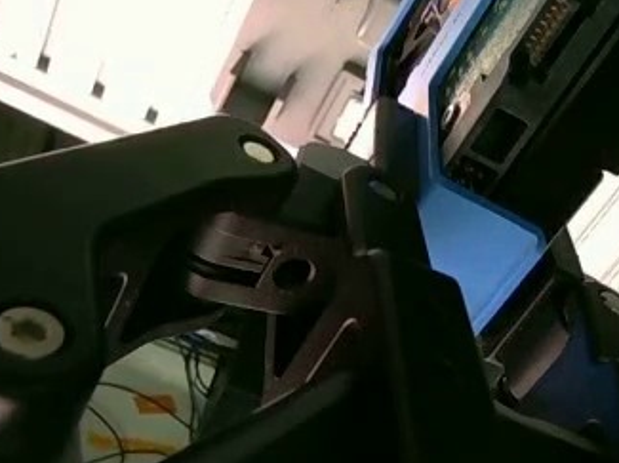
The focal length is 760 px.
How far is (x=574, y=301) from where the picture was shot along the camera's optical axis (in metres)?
0.12

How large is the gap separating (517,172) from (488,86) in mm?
16

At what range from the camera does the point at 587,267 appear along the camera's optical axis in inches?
22.07

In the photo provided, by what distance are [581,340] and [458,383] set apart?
0.04m

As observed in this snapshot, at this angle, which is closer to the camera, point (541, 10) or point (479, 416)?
point (479, 416)

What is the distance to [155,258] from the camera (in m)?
0.10

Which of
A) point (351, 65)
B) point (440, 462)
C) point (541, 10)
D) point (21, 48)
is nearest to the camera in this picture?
point (440, 462)

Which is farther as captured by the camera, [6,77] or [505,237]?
[6,77]

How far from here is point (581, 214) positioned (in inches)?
21.17

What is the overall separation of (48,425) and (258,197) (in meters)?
0.05

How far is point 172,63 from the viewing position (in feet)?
1.73

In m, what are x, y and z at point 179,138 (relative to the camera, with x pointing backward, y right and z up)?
(-0.109, -0.018, 0.013)

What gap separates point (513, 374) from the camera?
13.2 centimetres

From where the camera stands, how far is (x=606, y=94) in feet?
0.38

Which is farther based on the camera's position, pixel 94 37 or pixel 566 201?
pixel 94 37

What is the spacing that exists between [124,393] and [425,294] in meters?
1.68

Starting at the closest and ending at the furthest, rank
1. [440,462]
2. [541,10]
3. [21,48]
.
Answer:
[440,462] → [541,10] → [21,48]

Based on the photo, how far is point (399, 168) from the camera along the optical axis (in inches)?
5.35

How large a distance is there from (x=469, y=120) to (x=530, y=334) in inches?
1.56

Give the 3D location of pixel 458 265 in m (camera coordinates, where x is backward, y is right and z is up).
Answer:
(-0.133, 0.027, -0.006)

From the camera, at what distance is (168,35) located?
1.699 feet

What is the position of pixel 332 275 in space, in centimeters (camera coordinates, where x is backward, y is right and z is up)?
(-11.7, 0.4, -0.7)

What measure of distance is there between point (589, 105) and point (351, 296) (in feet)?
0.17
